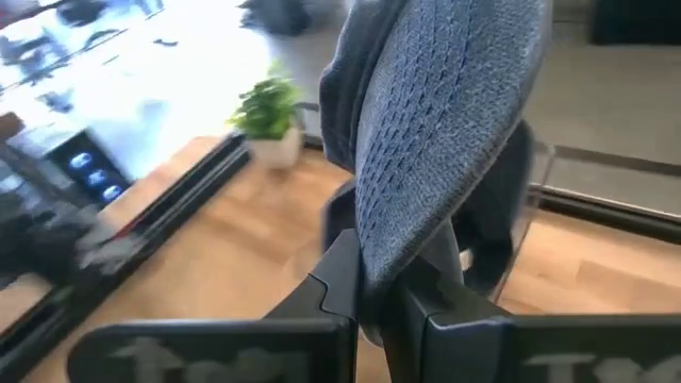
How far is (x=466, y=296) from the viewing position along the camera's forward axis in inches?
2.59

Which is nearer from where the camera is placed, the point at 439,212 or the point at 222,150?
the point at 439,212

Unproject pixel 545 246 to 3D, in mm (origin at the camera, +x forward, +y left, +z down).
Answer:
(393, -236, 61)

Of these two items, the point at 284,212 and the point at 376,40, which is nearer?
the point at 376,40

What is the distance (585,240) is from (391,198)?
0.404 metres

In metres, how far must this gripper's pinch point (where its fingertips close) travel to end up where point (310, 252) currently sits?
0.365

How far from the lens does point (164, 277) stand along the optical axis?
0.494 meters

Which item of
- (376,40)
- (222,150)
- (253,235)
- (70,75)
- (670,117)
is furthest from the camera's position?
(70,75)

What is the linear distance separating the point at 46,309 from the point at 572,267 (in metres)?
0.675

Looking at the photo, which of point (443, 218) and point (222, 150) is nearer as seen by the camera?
point (443, 218)

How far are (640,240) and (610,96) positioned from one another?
6.030 ft

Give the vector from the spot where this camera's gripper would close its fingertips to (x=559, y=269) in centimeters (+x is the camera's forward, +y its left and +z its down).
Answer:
(26.1, -22.7, 6.5)

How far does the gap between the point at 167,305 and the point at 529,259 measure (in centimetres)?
45.2

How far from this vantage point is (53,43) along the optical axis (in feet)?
9.566

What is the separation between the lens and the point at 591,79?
189.3 centimetres

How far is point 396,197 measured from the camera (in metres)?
0.084

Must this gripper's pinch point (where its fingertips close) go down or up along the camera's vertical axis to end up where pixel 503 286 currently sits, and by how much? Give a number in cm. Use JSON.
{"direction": "down", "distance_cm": 8.2}

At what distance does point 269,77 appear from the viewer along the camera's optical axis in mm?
519

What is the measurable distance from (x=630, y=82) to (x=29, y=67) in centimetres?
421.6

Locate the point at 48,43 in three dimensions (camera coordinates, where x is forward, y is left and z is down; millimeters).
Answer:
(2886, 2444, -1259)

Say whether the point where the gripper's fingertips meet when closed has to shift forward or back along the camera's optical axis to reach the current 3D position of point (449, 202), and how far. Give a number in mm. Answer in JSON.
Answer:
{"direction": "back", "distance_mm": 36}

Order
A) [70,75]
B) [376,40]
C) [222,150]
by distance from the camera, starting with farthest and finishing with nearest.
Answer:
1. [70,75]
2. [222,150]
3. [376,40]

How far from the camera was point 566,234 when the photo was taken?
1.300ft

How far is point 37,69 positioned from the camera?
2855mm

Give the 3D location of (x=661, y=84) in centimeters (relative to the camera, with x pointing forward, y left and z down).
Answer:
(172.7, -162.4, -54.4)

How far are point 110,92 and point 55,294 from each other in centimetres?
325.7

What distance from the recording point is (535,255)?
388 mm
